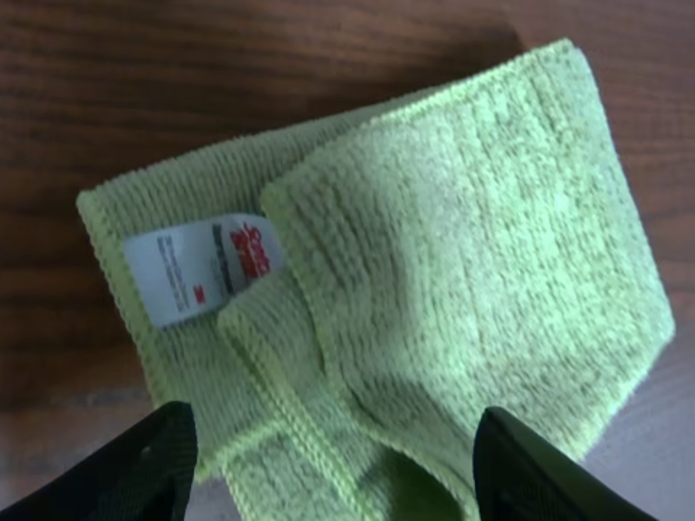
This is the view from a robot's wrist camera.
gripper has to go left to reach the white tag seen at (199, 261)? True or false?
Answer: true
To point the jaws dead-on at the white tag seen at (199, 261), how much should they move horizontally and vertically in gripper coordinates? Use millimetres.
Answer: 29 mm to the left, 26 mm up
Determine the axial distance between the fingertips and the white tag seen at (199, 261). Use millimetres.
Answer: ~23 mm
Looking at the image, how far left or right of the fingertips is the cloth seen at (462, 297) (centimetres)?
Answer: 3.6 cm to the right
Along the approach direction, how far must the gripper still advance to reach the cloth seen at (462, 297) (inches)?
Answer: ~1.6 in
